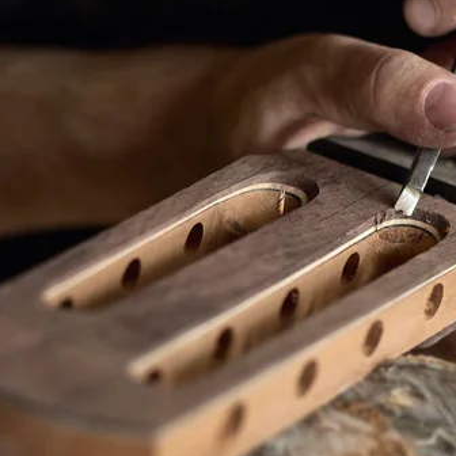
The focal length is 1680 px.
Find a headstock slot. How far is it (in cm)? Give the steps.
Pixel: (293, 300)
Edge pixels: (141, 382), (445, 221)
Apparent span = sqrt((445 - 141)**2 + (382 - 221)**2) = 344 px
Real span ~ 9.4 cm
Distance from the camera = focal length * real span / apparent span = 1680 * 9.4 / 344 = 45.9 cm
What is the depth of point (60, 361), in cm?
40.9
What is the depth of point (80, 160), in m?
0.690
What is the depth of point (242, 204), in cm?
49.7
